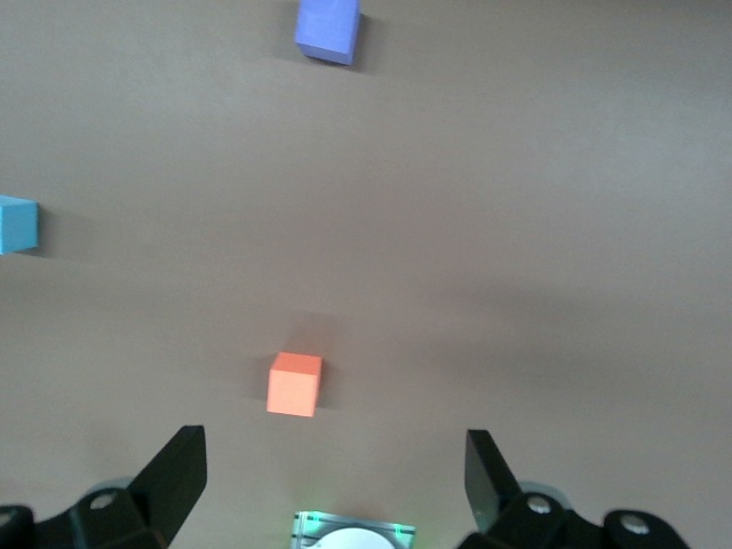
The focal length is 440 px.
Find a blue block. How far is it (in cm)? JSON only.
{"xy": [326, 31], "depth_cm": 47.9}
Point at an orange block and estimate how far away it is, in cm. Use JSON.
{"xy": [293, 372], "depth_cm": 58.7}
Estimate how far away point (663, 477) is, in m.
0.687
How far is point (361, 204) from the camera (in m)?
0.584
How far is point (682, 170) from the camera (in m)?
0.570
